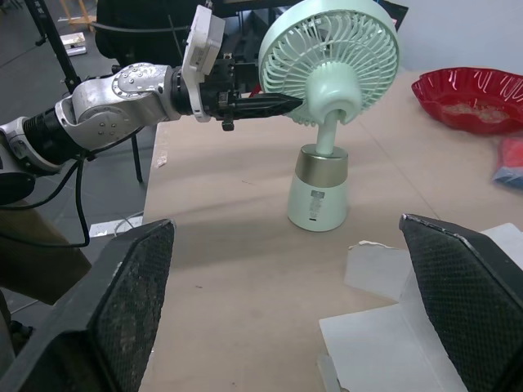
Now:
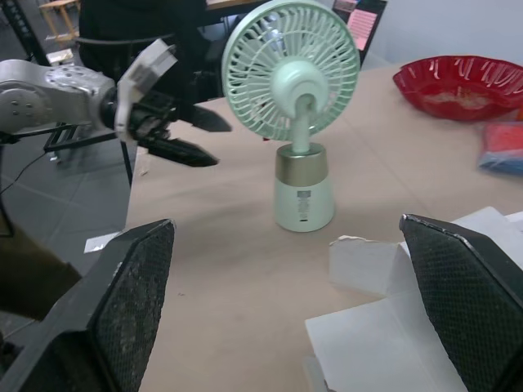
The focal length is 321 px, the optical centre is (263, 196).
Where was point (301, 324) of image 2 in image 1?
[315, 323]
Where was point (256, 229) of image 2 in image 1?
[271, 227]
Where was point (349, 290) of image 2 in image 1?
[362, 293]
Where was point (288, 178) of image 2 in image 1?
[308, 177]
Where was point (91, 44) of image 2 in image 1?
[109, 31]
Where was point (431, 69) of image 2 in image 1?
[450, 79]
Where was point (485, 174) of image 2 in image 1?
[500, 188]
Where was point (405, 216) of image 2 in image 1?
on the gripper
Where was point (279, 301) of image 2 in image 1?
[294, 299]
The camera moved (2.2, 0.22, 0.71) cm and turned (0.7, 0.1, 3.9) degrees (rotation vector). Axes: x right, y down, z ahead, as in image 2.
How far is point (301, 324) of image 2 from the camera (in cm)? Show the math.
Same point in image 1: (315, 323)
Lens distortion: small
Without the rotation = (315, 323) rotated by (-0.7, -0.1, -3.9) degrees = (323, 324)
Parallax in x = 323 - 301 = 22 px
Pixels from centre = 323 - 263 = 60 px
Depth = (focal length * move right - pixels from centre * move ahead) / parallax = (321 * 2.2 - 60 * 0.71) / 22 = (706.2 - 42.6) / 22 = 663.6 / 22 = 30.2 cm
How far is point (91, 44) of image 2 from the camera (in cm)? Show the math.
Same point in image 1: (109, 31)
Lens distortion: small
Without the rotation = (109, 31) rotated by (-0.7, -0.1, -3.9) degrees = (99, 47)
Parallax in x = 99 - 91 = 8 px, too small to triangulate
Depth ~ 117.2 cm
